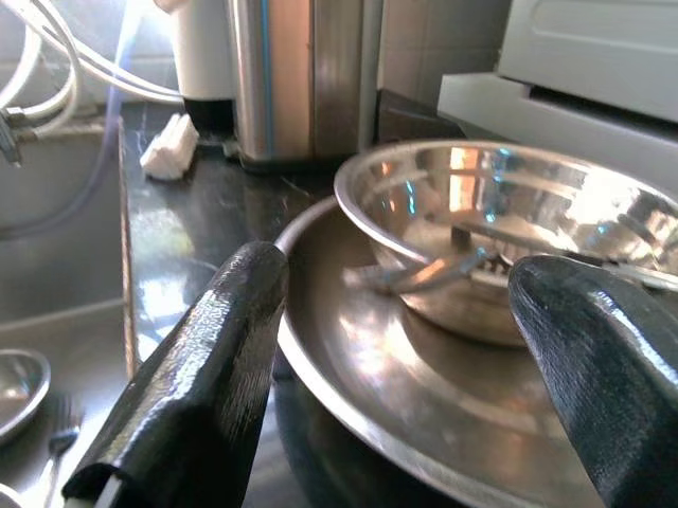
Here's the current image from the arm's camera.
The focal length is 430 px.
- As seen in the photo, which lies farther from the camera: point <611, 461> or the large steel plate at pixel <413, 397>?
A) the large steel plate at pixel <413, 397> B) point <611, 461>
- A
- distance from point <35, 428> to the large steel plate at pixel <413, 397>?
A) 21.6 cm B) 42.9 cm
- B
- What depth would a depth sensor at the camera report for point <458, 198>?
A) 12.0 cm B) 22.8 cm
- B
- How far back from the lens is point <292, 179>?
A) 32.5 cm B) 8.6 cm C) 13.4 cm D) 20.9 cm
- A
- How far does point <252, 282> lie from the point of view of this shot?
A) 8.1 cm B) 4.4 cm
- A
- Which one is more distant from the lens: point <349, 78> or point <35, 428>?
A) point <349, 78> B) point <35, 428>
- B
